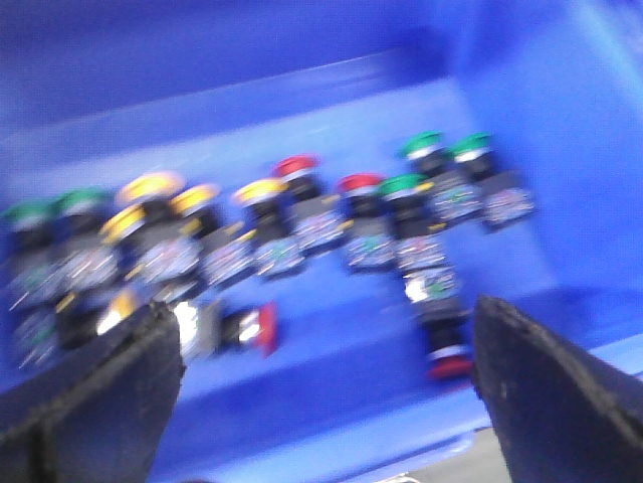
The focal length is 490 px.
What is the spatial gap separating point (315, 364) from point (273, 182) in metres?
0.142

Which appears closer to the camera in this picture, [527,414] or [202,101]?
[527,414]

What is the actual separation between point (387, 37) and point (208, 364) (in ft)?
1.054

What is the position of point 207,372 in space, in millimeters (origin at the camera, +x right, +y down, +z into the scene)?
(-83, 109, 359)

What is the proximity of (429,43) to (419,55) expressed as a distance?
1.4 centimetres

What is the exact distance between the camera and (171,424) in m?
0.355

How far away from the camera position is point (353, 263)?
0.371 m

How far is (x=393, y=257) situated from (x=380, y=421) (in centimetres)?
17.8

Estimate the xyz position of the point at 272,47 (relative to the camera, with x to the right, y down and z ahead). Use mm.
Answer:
(-42, -145, 418)

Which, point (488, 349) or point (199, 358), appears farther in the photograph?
point (199, 358)

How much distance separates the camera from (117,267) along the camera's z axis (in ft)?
1.171

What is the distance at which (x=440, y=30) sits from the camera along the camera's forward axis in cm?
45.4

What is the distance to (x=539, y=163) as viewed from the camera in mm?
379

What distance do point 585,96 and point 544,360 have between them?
28.4 cm

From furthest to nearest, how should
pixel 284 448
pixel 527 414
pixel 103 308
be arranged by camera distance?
pixel 103 308, pixel 284 448, pixel 527 414

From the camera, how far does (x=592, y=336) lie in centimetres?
36.8

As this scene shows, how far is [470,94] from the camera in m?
0.444

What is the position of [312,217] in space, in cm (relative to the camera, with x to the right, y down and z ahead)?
(-0.7, -0.2, 37.9)

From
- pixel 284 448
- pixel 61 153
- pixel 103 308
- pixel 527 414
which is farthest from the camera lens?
pixel 61 153

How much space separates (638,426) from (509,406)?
3.6 centimetres

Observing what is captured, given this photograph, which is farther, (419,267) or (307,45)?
(307,45)

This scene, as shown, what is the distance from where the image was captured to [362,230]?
377 millimetres

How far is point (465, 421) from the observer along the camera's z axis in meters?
0.209
